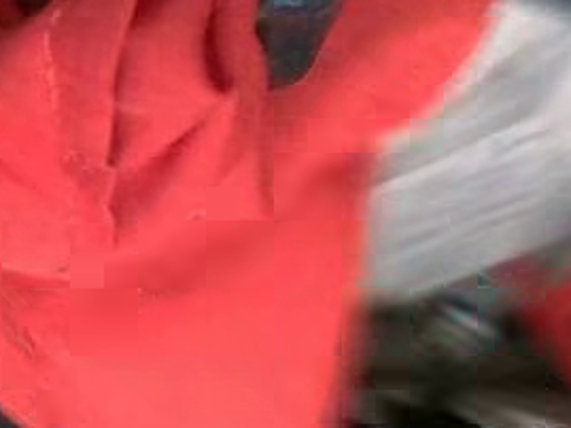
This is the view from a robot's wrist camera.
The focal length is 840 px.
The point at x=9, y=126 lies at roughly 6.6 centimeters from the camera.
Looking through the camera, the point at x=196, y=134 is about 6.9 centimeters away.
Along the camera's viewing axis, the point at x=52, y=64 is 6.0 centimeters out.
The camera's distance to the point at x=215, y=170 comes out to 7.4 centimeters.
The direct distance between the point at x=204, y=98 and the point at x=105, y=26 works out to 1.0 centimeters.
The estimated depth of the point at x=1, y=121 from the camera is 6.6 centimeters.
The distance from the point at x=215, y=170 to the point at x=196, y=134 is 0.6 centimeters.
